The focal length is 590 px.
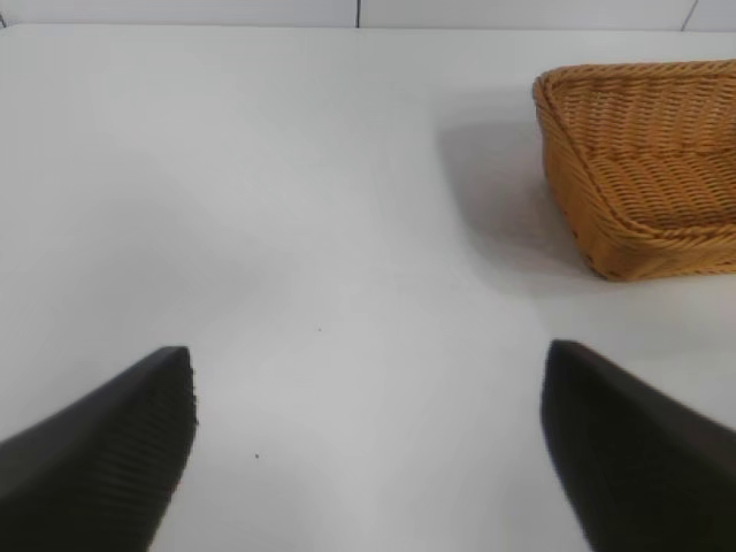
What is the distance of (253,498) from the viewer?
34.6 cm

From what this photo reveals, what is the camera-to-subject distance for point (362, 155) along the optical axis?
1.777ft

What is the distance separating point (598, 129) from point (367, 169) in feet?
0.68

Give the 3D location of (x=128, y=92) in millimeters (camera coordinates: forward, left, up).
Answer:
(579, 239, 163)

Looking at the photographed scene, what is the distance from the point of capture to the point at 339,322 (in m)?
0.43

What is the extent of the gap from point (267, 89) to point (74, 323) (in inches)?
11.76

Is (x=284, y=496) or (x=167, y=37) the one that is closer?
(x=284, y=496)

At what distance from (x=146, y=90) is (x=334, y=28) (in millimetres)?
220

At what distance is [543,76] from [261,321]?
11.72 inches

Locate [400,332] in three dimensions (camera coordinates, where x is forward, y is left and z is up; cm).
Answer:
(42.3, -1.8, -5.2)

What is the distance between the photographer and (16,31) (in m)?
0.63

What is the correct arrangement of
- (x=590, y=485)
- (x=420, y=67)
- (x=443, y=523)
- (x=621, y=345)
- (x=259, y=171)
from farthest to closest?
(x=420, y=67)
(x=259, y=171)
(x=621, y=345)
(x=443, y=523)
(x=590, y=485)

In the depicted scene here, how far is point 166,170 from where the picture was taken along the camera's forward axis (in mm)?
516

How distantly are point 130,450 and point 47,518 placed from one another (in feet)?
0.08

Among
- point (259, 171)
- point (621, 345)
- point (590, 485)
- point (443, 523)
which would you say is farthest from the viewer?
point (259, 171)

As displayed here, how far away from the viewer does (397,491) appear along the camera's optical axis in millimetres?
353

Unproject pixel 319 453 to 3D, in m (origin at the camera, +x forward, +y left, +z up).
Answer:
(0.364, 0.034, -0.118)

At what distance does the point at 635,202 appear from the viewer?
0.50 metres

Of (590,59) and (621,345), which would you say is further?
(590,59)

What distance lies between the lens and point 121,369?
39.4 centimetres

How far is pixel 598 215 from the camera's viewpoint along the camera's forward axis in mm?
402

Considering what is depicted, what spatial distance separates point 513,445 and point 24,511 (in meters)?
0.34

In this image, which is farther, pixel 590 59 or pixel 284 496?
pixel 590 59
